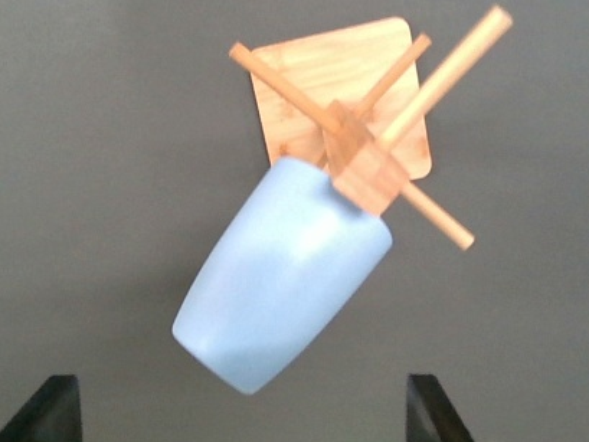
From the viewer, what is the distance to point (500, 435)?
661 mm

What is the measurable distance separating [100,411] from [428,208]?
50.4 centimetres

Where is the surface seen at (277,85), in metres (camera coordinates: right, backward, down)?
(-0.010, -0.327, -0.080)

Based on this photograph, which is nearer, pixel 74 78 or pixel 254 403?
pixel 74 78

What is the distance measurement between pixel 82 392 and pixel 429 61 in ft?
1.772

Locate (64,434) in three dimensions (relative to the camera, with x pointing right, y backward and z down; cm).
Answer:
(-5.9, -14.1, 5.4)

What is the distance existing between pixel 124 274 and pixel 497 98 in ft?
1.440

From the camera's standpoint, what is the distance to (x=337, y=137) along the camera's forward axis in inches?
12.89

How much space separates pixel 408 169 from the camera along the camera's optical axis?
575 millimetres

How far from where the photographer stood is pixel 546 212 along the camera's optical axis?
1.951 feet

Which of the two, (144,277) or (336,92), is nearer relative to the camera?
(336,92)

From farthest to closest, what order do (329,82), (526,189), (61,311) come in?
1. (61,311)
2. (526,189)
3. (329,82)

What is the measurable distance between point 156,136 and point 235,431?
35.7cm

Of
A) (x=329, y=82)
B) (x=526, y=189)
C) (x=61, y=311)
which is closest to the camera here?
(x=329, y=82)

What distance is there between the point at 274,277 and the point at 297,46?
34.2 cm

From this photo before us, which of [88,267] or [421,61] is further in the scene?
[88,267]

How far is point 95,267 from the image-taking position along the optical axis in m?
0.617

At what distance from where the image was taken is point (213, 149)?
1.909 ft

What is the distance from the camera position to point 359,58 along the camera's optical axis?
1.786 feet

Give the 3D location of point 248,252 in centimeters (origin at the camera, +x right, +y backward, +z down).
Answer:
(-2.3, -27.1, 1.5)

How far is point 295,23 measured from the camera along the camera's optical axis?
549 mm

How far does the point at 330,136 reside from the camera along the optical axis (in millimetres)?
348

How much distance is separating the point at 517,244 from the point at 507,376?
15.5 centimetres
